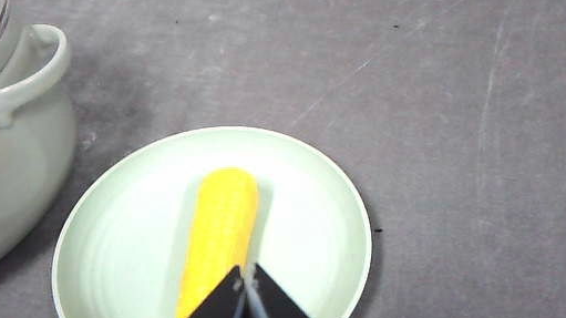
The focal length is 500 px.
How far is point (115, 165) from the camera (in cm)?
36.7
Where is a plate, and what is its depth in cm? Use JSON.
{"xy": [326, 205], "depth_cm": 34.4}
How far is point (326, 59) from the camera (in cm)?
46.6
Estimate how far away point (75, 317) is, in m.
0.298
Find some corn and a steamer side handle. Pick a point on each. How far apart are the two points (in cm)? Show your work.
Corn: at (217, 234), depth ≈ 30.0 cm
Steamer side handle: at (35, 77), depth ≈ 28.2 cm
Offset in the image plane ≈ 13.5 cm
Depth offset = 30.0 - 28.2 = 1.8 cm
Total distance = √(offset in the image plane² + depth offset²) = √(13.5² + 1.8²) = 13.6 cm
